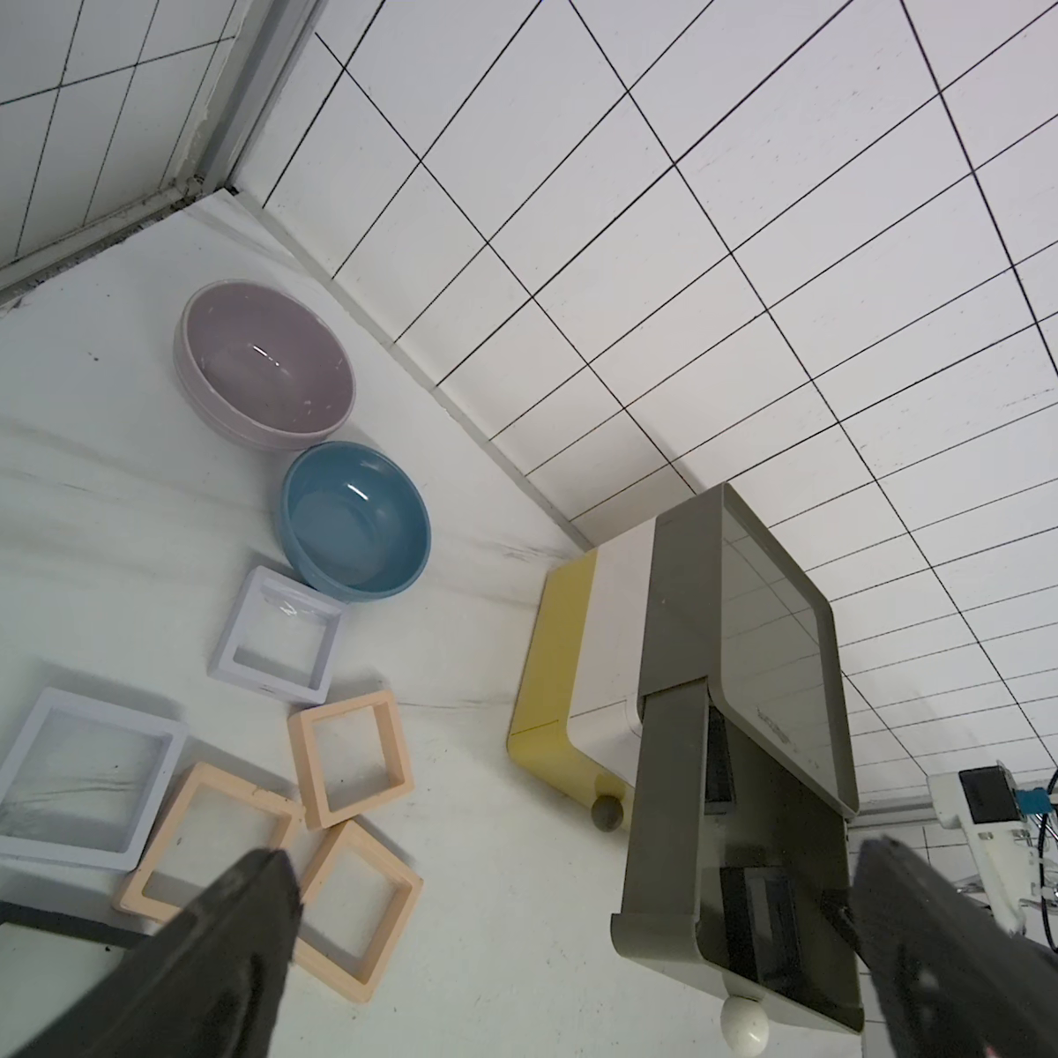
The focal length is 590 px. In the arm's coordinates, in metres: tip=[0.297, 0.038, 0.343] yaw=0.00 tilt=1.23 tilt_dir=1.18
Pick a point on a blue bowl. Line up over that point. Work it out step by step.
Blue bowl: at (349, 516)
Where the gripper would land: (55, 927)
Error right in the picture ≈ 0.095 m
Error up in the picture ≈ 0.264 m
Picture right, in the arm's axes = (cos(yaw), sin(yaw)) = (cos(0.00), sin(0.00)) = (1.000, 0.000)
Picture up, in the arm's axes = (-sin(yaw), cos(yaw)) = (0.000, 1.000)
Move = error right * picture right + error up * picture up = 0.095 * (1.000, 0.000) + 0.264 * (0.000, 1.000) = (0.095, 0.264) m
Goal = tip + move = (0.297, 0.038) + (0.095, 0.264) = (0.392, 0.302) m
Distance to move = sqrt(0.095^2 + 0.264^2) = 0.281 m
Lined up already (within 0.02 m)? 0.281 >= 0.02, so no
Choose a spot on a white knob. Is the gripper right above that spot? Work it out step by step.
White knob: at (743, 1019)
Where the gripper would land: (55, 927)
Error right in the picture ≈ 0.312 m
Error up in the picture ≈ -0.041 m
Picture right, in the arm's axes = (cos(yaw), sin(yaw)) = (cos(0.00), sin(0.00)) = (1.000, 0.000)
Picture up, in the arm's axes = (-sin(yaw), cos(yaw)) = (0.000, 1.000)
Move = error right * picture right + error up * picture up = 0.312 * (1.000, 0.000) + (-0.041) * (0.000, 1.000) = (0.312, -0.041) m
Goal = tip + move = (0.297, 0.038) + (0.312, -0.041) = (0.609, -0.003) m
Distance to move = sqrt(0.312^2 + (-0.041)^2) = 0.315 m
Lined up (within 0.02 m)? 0.315 >= 0.02, so no
